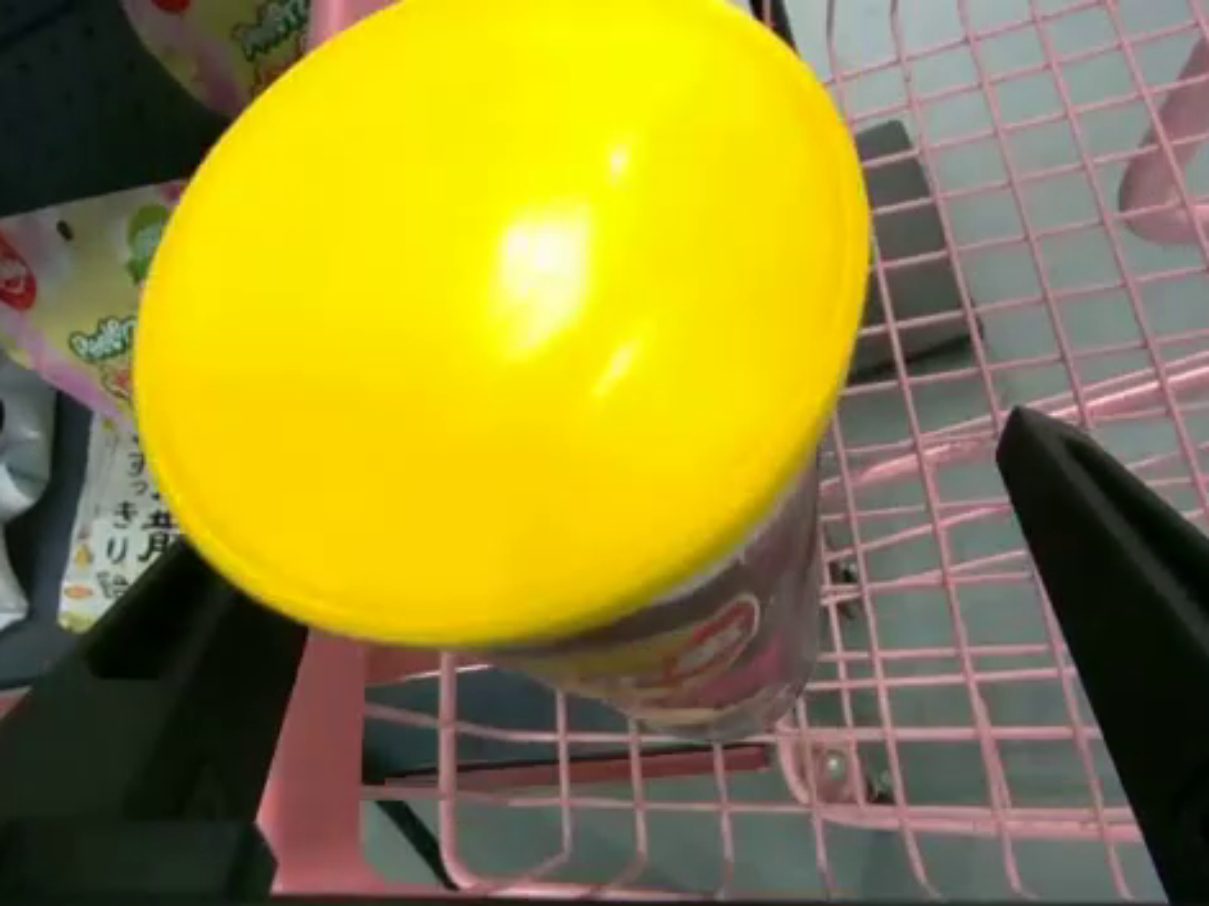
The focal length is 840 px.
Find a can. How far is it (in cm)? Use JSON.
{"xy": [509, 332], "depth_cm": 6.9}
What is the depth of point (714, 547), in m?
0.064
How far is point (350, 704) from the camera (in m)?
0.186
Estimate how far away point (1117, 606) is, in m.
0.093
